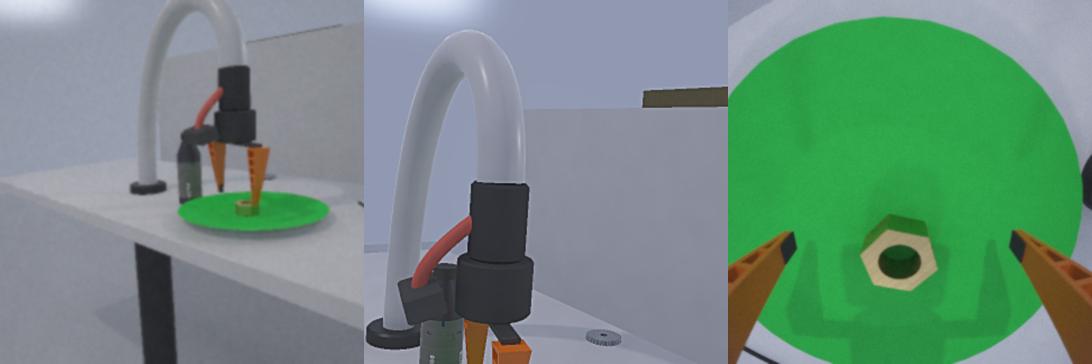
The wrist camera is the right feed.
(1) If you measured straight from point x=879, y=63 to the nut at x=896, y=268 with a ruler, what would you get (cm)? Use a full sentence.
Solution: Measured in 3D, the distance from point x=879, y=63 to the nut at x=896, y=268 is 11.7 centimetres.
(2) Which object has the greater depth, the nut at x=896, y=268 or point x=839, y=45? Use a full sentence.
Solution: Looking at the nut at x=896, y=268 and point x=839, y=45, the one further back is the nut at x=896, y=268.
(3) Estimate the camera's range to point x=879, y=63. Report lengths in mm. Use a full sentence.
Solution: Along the camera's viewing axis, point x=879, y=63 is 115 millimetres out.
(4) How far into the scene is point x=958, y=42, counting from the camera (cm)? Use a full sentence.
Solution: The camera is separated from point x=958, y=42 by 10.9 centimetres.
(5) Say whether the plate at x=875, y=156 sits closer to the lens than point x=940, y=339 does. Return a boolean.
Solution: true
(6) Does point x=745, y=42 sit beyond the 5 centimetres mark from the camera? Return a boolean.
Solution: true
